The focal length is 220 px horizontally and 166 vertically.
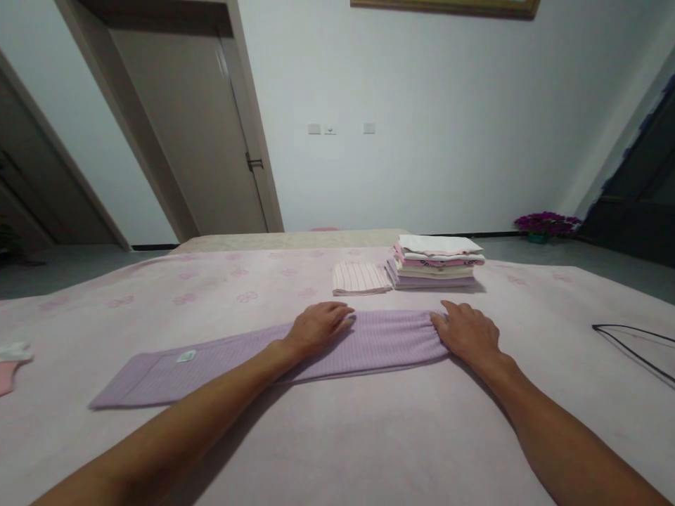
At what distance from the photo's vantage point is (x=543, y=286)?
0.557 meters

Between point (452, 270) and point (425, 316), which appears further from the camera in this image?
point (452, 270)

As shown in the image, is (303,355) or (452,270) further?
(452,270)

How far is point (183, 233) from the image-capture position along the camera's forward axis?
2151 mm

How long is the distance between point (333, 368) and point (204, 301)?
40.4 cm

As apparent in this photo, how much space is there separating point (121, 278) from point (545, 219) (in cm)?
299.3

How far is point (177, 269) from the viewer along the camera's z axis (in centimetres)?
76.7

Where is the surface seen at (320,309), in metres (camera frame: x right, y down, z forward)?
(-0.029, 0.137, 0.413)

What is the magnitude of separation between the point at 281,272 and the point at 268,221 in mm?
1644

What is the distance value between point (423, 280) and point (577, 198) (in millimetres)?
2472

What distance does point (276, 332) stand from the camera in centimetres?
44.7

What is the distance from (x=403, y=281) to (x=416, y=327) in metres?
0.162

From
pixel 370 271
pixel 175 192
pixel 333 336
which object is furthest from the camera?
pixel 175 192

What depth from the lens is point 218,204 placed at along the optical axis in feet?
6.868

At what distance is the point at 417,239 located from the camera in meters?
0.551

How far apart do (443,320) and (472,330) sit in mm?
51

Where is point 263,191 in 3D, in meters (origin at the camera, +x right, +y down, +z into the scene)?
(-0.631, -0.705, 1.963)

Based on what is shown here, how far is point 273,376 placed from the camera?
1.062 ft

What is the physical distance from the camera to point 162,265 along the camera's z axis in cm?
80.2

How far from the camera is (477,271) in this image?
2.196 feet

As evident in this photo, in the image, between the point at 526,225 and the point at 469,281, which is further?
the point at 526,225

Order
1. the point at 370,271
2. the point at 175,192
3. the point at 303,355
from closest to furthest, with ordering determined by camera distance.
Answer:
the point at 303,355, the point at 370,271, the point at 175,192

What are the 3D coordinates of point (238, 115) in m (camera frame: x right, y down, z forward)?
(-0.711, -1.330, 1.648)
